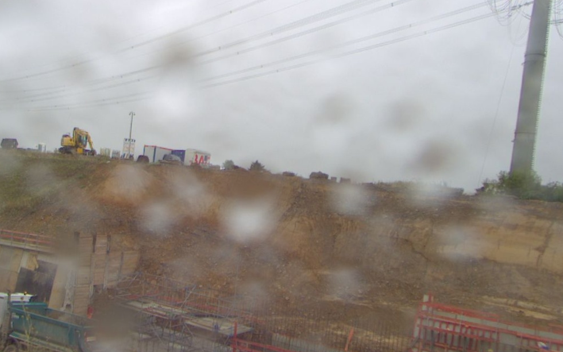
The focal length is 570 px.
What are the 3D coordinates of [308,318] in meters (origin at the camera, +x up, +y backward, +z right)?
(-11.29, -46.81, 2.11)

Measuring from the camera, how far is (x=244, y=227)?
60956mm

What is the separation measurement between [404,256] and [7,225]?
40163mm

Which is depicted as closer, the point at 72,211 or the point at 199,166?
the point at 72,211

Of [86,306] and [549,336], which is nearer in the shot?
[549,336]

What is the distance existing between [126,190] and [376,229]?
88.4ft

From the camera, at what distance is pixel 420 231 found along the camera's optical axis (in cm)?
5854

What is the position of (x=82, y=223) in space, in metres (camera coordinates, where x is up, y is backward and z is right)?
(-4.41, -53.51, -19.61)

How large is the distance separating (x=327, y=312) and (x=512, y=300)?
14.9m

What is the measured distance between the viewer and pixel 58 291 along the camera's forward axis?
46.7 meters

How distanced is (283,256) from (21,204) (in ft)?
96.8

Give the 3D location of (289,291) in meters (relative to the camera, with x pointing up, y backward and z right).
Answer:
(-9.89, -50.46, 0.64)

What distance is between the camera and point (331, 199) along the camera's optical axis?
63.5 meters

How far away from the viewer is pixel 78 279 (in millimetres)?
48958

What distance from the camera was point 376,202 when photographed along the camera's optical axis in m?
63.7

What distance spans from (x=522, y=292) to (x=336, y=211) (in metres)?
19.2

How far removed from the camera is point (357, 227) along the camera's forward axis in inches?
2377

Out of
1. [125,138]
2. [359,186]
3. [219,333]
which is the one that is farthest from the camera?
[125,138]

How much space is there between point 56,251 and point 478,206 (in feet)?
136

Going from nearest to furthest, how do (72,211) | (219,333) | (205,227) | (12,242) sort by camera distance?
1. (219,333)
2. (12,242)
3. (72,211)
4. (205,227)

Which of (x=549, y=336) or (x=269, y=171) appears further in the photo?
(x=269, y=171)

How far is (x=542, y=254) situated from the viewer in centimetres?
5318

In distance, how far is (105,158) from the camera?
7245 centimetres
